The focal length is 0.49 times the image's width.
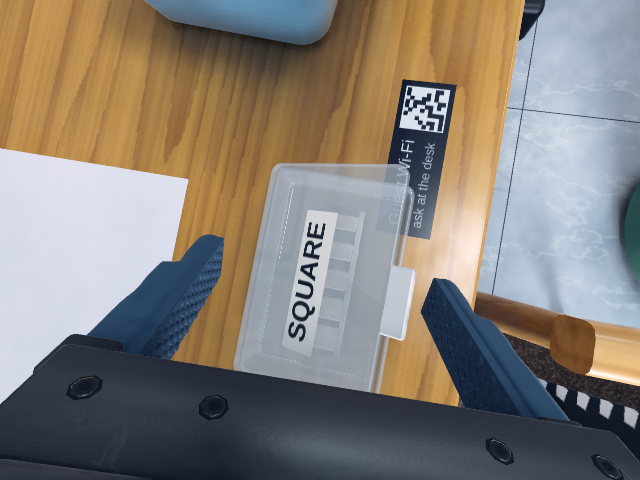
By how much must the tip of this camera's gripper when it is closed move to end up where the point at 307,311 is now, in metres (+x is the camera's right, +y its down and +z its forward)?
(-0.009, 0.018, 0.007)

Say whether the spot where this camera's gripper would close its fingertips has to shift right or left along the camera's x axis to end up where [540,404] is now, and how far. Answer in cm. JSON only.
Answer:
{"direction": "right", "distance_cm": 5.6}

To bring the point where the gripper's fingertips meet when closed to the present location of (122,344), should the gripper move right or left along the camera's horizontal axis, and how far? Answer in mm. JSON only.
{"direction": "left", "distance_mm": 49}

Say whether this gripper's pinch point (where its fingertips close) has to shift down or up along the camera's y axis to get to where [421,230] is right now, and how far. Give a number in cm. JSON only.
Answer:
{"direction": "up", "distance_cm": 2.3}

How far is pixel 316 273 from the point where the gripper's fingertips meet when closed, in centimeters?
0.9

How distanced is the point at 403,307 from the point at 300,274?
0.05m

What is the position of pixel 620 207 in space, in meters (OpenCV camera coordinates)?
(0.802, -0.087, 0.868)

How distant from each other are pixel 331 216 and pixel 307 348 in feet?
0.21

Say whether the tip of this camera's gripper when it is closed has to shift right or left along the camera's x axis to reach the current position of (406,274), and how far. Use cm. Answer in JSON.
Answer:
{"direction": "right", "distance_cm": 3.3}

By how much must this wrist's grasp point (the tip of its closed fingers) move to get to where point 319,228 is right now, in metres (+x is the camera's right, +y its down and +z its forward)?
(-0.004, -0.023, 0.010)

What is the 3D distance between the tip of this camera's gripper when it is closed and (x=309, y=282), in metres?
0.01

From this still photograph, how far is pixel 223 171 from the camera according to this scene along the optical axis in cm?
22.4

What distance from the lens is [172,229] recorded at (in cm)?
22.5

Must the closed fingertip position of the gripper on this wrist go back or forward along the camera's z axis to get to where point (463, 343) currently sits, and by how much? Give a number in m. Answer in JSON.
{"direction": "back", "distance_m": 0.035}

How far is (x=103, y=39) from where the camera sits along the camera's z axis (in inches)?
9.58

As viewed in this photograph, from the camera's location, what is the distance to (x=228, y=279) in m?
0.22

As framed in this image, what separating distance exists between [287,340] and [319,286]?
3.2 cm

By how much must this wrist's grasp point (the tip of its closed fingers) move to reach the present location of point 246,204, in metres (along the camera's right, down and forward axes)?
(-0.053, -0.041, 0.068)

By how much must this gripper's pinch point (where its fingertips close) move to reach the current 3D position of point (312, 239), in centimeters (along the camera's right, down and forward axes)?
(-0.7, -1.7, 1.1)

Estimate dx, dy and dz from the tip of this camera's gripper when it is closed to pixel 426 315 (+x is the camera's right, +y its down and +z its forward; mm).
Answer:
(46, 18, -3)
